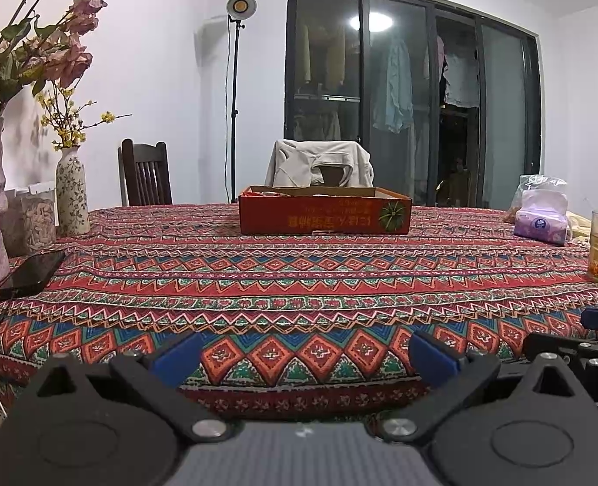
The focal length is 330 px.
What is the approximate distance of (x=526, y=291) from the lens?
1.083 feet

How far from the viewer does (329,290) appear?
0.344 m

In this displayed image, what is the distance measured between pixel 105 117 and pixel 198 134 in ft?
4.948

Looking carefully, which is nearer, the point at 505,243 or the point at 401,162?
the point at 505,243

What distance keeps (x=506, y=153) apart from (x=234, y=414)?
2942 mm

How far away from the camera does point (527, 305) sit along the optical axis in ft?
0.970

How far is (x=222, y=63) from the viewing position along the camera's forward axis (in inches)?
77.10

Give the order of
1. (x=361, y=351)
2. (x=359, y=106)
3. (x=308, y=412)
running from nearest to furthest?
(x=308, y=412)
(x=361, y=351)
(x=359, y=106)

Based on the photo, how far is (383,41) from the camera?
7.550ft

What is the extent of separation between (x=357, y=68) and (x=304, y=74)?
0.421 m

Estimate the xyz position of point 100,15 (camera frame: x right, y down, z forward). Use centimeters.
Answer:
(-61.6, -70.9, 67.6)

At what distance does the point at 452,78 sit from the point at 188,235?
3.248 m

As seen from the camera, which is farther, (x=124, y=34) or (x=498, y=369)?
(x=124, y=34)

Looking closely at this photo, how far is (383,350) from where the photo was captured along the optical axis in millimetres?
229

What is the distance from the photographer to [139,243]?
20.23 inches

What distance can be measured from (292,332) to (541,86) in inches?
126.89

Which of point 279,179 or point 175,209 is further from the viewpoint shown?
point 279,179

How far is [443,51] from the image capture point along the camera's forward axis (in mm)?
2514

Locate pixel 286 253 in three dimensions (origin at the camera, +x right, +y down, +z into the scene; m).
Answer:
(-0.018, 0.016, 0.474)

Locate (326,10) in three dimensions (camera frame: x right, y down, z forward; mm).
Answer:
(206, -1832, 2072)

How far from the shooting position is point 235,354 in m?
0.226

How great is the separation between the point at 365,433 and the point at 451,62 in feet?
11.737

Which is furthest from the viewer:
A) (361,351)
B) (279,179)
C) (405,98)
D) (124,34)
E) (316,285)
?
(405,98)
